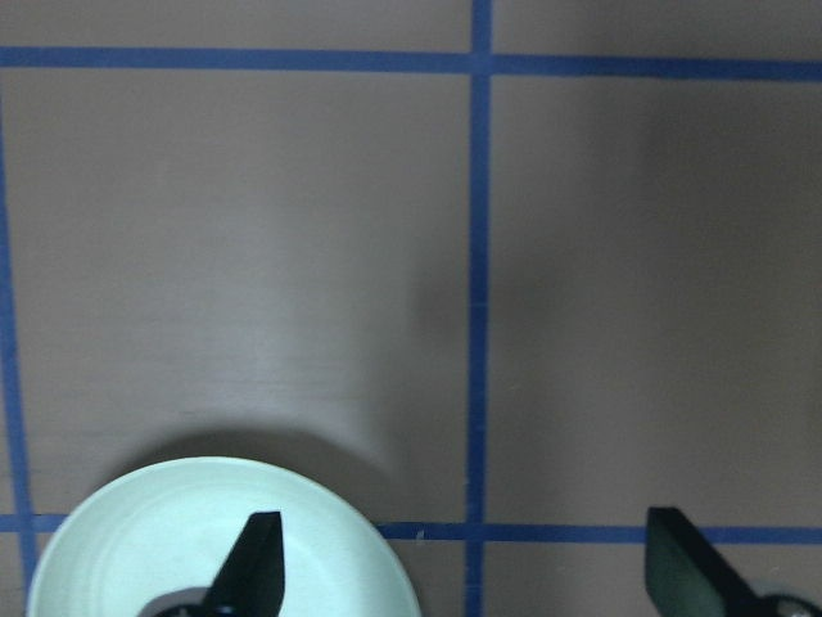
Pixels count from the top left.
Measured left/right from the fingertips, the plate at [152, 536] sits 14 centimetres to the left.
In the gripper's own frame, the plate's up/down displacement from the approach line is 7 centimetres down.
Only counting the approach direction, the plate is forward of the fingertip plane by 13 centimetres.
